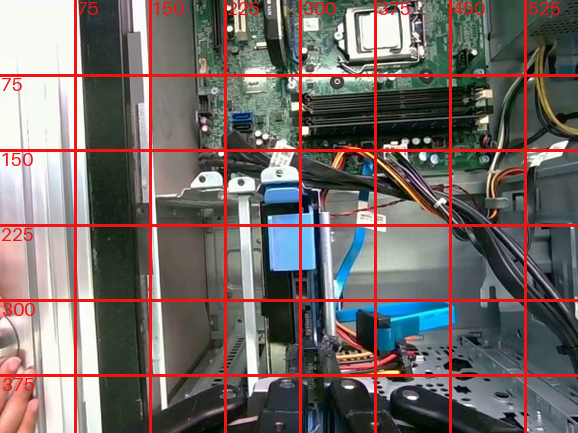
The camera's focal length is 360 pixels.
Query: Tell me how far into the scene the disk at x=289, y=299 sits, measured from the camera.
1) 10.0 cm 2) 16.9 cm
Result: 2
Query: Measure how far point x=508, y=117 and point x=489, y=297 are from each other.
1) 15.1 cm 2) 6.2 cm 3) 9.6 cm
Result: 1
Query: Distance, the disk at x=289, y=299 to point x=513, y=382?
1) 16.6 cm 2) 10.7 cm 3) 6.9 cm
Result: 1
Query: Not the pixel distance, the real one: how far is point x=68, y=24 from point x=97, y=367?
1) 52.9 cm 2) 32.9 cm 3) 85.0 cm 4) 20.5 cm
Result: 2
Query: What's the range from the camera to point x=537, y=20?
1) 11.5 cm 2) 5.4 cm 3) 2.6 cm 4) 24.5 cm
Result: 4
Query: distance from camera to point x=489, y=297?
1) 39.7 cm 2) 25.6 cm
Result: 2
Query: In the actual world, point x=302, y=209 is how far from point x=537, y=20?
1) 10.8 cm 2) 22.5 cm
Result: 2
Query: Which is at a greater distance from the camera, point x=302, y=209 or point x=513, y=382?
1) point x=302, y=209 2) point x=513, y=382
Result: 2
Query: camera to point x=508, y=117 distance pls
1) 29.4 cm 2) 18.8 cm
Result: 1
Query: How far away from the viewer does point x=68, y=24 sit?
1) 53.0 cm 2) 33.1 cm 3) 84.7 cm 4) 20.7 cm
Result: 2
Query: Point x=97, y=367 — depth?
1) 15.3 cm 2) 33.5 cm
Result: 1
